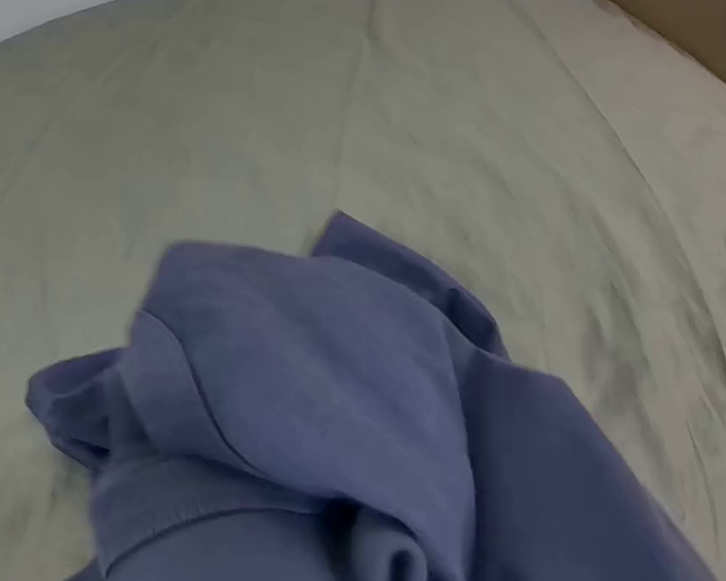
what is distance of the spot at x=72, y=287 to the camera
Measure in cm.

24.4 cm

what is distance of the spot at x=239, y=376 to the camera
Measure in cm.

12.8 cm

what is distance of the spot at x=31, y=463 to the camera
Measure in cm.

17.5 cm

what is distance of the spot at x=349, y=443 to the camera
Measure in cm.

12.0 cm

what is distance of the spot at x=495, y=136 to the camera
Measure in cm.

35.2 cm

